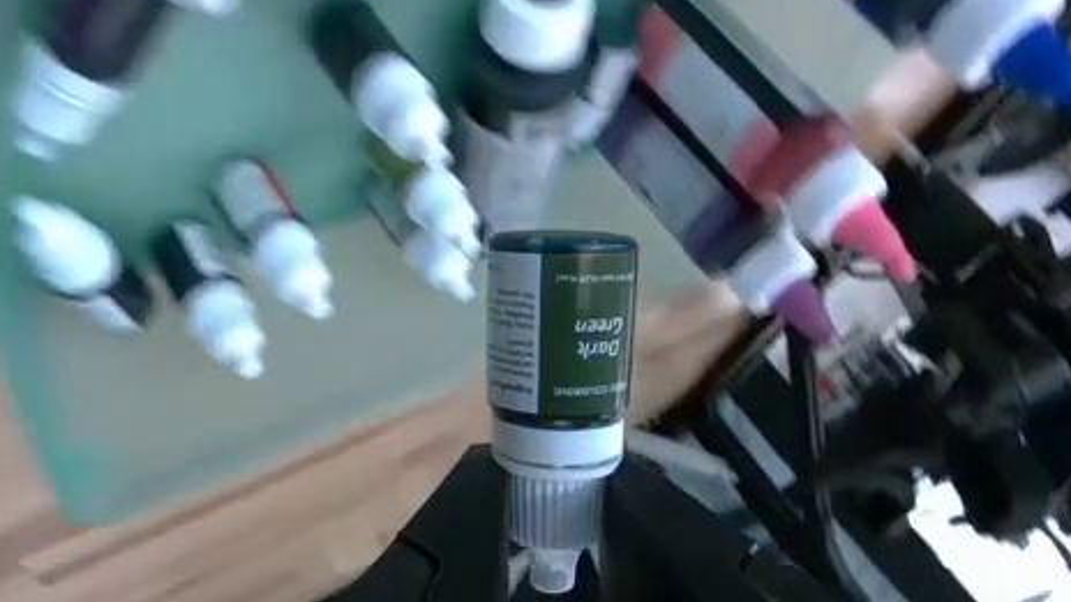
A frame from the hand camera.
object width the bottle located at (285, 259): 19 millimeters.
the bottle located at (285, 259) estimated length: 51 millimeters.
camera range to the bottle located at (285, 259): 202 millimeters.
